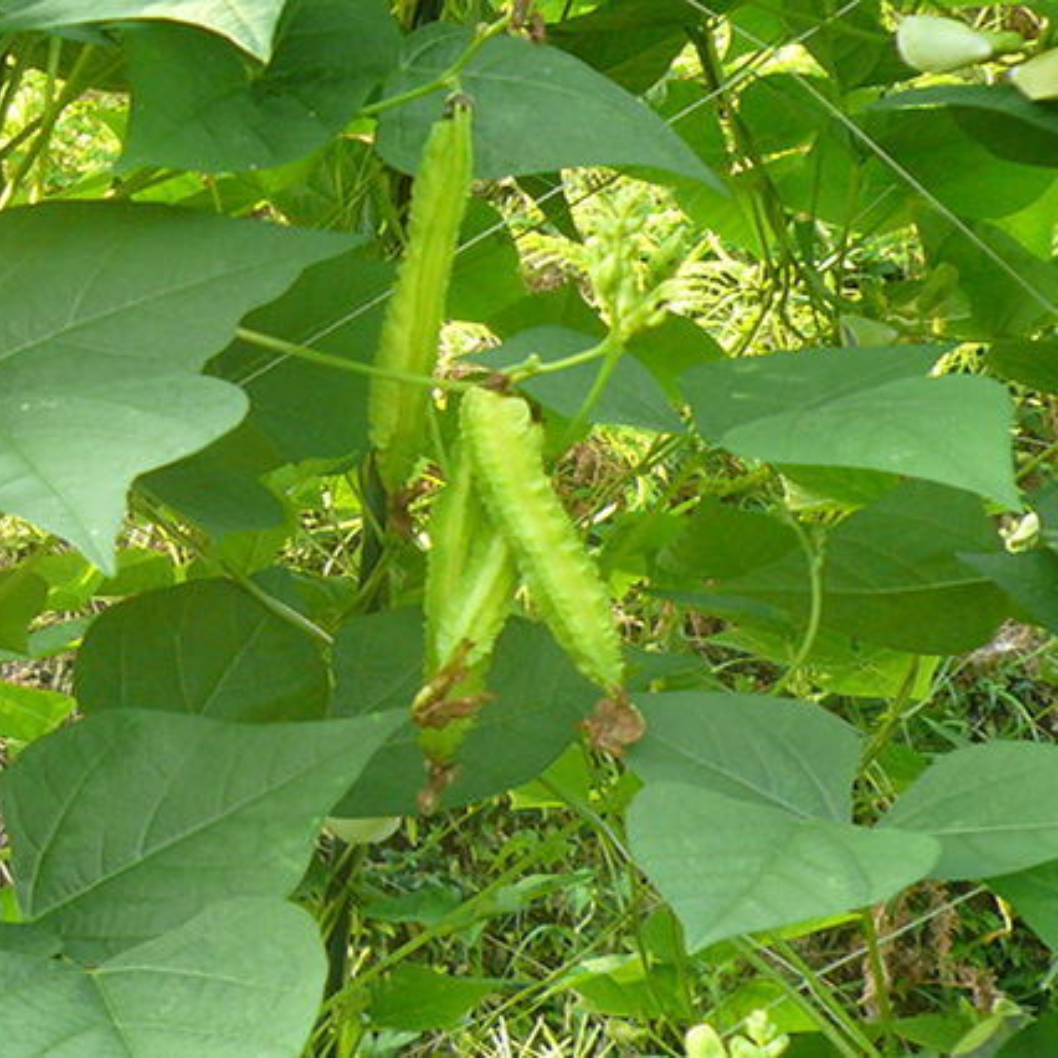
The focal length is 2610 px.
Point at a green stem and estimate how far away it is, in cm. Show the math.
Location: (348, 363)
Opposite edges: (237, 336), (470, 388)
Size in pixels = sqrt((470 - 237)**2 + (388 - 336)**2) = 239 px
Physical size ~ 7.2 cm
Distance = focal length * physical size / size in pixels = 2610 * 7.2 / 239 = 78.6 cm
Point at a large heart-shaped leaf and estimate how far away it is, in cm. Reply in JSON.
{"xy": [90, 351], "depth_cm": 76.5}
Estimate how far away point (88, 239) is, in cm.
78.1
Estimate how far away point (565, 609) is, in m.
0.750
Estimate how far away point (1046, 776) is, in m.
0.765
